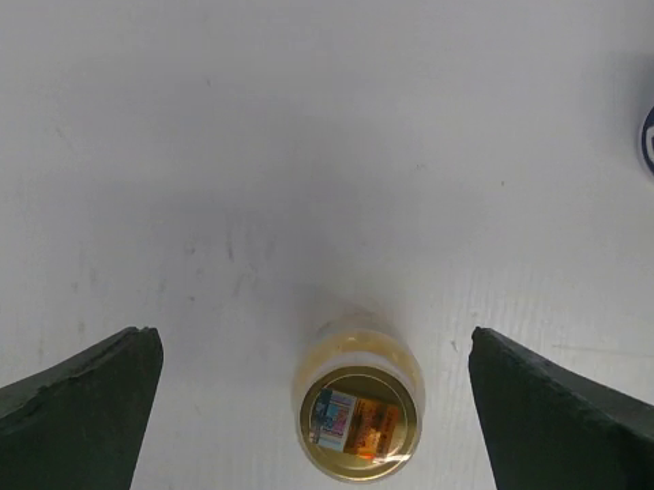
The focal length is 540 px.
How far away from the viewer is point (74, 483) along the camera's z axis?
95 mm

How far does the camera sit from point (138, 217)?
0.881 ft

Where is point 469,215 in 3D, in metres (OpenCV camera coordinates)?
(0.068, -0.014, 0.260)

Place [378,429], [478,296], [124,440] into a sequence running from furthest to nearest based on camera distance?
[478,296], [378,429], [124,440]

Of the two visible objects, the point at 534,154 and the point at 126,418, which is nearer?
the point at 126,418

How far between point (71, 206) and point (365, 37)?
17.1 cm

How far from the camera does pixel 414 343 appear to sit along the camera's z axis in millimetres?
259

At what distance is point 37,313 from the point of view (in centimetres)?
27.0

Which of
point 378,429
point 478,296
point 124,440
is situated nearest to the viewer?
point 124,440

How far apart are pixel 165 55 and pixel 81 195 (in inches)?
3.27

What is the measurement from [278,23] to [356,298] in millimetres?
141

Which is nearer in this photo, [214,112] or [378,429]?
[378,429]

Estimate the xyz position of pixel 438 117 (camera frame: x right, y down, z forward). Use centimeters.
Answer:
(5.3, -6.1, 26.3)

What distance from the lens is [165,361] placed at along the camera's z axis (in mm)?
265

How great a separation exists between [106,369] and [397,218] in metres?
0.176

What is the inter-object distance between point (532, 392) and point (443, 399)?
0.528 feet

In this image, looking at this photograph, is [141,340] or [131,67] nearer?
[141,340]

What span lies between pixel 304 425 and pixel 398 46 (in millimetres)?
187

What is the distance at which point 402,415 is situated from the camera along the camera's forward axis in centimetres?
16.6

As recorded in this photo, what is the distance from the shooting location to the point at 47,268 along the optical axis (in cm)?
27.0

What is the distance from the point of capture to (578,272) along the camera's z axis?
256 millimetres

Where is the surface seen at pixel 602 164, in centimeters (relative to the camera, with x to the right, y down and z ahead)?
(13.1, -3.8, 25.8)

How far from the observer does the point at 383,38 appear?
26.6cm
